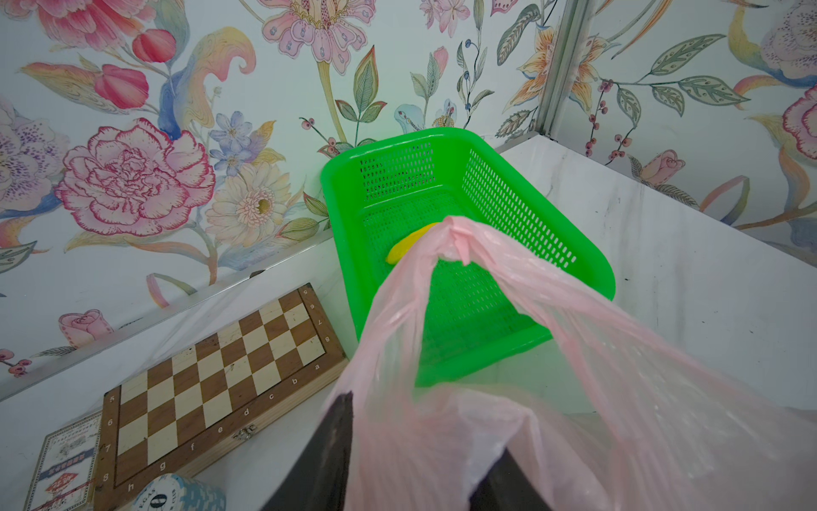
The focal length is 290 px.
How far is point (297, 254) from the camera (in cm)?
48.5
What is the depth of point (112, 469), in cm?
26.7
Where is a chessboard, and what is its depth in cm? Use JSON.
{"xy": [185, 410], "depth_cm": 29.6}
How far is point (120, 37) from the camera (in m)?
0.281
